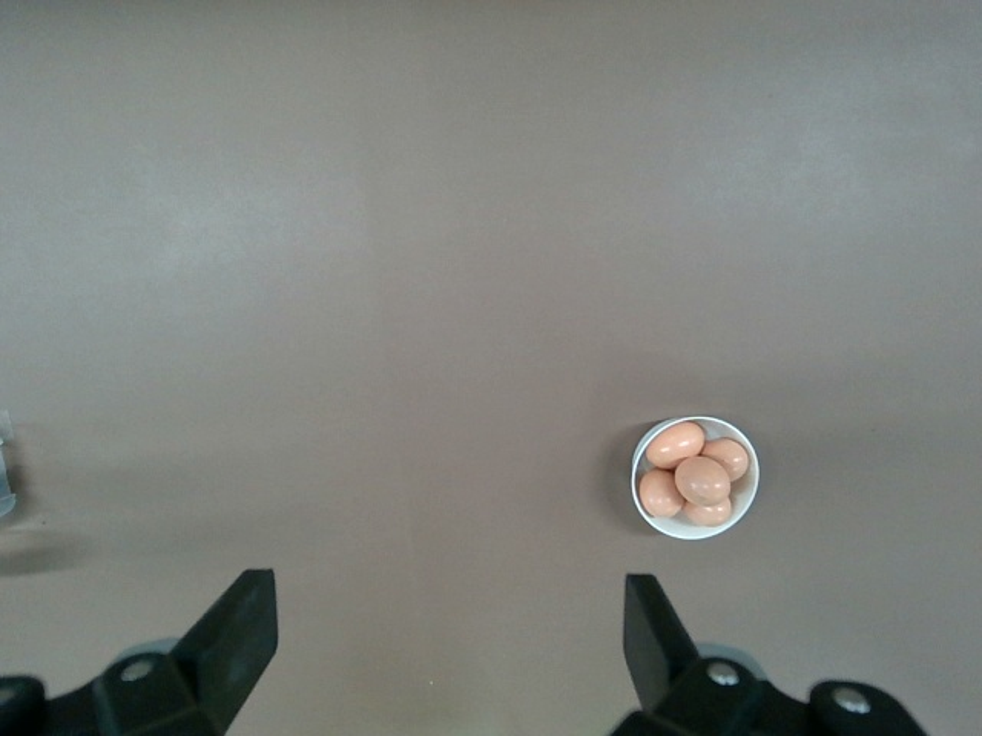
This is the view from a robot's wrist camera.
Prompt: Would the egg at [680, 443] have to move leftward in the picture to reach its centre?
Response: yes

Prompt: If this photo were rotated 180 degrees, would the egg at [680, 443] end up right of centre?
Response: no

